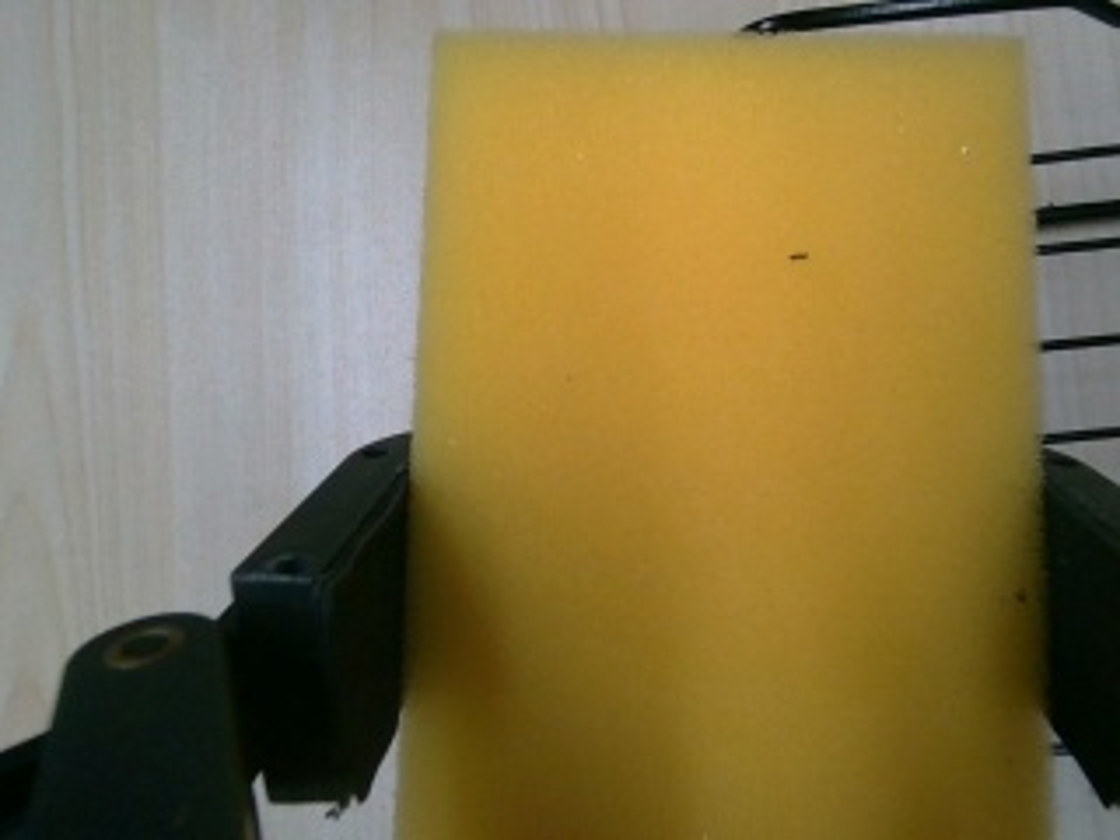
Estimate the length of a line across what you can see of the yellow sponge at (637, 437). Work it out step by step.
Physical span ≈ 6.7 cm
Opposite edges: (418, 437), (1034, 437)
Span in the image = 1034 - 418 = 616 px
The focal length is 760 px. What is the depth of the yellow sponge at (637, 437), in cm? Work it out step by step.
Distance from the camera = focal length * physical span / span in the image = 760 * 6.7 / 616 = 8.3 cm
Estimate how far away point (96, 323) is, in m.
0.19
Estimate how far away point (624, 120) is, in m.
0.08
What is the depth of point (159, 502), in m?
0.18
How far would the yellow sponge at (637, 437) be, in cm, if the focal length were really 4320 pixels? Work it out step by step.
Distance from the camera = focal length * physical span / span in the image = 4320 * 6.7 / 616 = 47.0 cm
